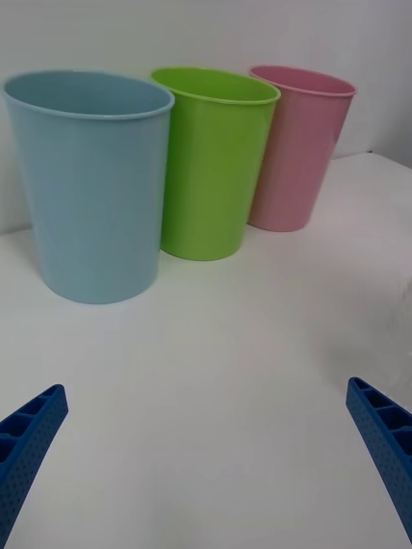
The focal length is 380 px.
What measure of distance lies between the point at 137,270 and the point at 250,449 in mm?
238

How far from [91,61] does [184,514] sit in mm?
529

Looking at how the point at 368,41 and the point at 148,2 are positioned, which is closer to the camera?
the point at 148,2

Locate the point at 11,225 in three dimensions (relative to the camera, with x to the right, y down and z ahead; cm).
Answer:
(-28.5, -7.1, 55.6)

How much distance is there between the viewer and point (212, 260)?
557mm

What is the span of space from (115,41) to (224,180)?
9.40 inches

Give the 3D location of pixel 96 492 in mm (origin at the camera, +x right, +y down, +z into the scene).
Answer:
(-87, 174, 296)

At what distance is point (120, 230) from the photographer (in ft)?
1.340

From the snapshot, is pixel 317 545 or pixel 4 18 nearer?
pixel 317 545

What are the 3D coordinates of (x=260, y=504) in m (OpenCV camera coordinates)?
(0.044, 0.188, 0.302)

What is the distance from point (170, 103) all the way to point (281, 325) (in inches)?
11.06

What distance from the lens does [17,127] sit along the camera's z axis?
34.6 centimetres

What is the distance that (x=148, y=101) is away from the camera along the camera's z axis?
1.410 feet

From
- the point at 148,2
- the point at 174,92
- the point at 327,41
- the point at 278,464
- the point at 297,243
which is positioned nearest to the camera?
the point at 278,464

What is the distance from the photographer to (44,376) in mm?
375

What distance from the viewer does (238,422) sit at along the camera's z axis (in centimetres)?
35.8

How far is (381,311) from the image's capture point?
51.1 centimetres

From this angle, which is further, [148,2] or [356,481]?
[148,2]

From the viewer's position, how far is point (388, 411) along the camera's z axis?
0.473ft

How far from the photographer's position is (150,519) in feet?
0.935

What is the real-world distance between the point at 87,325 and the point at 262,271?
25.6 cm

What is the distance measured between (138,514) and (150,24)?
0.575 meters

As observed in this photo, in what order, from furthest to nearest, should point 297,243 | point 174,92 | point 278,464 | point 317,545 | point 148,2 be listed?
point 297,243 → point 148,2 → point 174,92 → point 278,464 → point 317,545
